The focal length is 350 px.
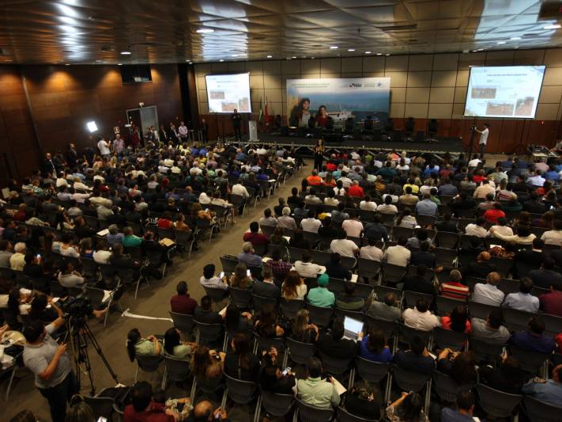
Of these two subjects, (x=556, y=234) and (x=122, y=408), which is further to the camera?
(x=556, y=234)

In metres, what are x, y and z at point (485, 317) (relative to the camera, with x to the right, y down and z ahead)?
(2.94, 1.53, 5.11)

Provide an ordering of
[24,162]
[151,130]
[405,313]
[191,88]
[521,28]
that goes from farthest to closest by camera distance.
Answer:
[191,88]
[151,130]
[24,162]
[521,28]
[405,313]

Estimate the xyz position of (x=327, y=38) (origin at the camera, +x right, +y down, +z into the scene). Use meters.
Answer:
(1.03, -3.80, 7.83)

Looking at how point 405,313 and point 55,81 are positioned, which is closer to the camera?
point 405,313

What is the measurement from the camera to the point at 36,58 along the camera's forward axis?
419 inches

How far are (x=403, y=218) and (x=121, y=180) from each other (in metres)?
8.02

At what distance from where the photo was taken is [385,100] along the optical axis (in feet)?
60.6

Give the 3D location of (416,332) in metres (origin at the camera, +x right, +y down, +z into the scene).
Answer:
(1.78, 1.58, 4.65)

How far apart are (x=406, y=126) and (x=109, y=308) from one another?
52.7 ft

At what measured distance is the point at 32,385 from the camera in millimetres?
5273

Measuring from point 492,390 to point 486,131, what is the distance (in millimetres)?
14682

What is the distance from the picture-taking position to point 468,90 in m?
16.8

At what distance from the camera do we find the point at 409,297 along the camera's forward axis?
5.46 m

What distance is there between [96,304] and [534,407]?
620 cm

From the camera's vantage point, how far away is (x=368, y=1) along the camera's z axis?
367 centimetres

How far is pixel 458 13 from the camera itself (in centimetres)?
472

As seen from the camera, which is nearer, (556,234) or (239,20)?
(239,20)

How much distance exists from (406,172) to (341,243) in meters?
6.31

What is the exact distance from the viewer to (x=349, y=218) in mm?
7989

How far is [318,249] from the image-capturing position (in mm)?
7696

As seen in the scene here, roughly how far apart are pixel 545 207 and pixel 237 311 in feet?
25.4

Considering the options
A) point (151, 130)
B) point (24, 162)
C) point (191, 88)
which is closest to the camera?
point (24, 162)
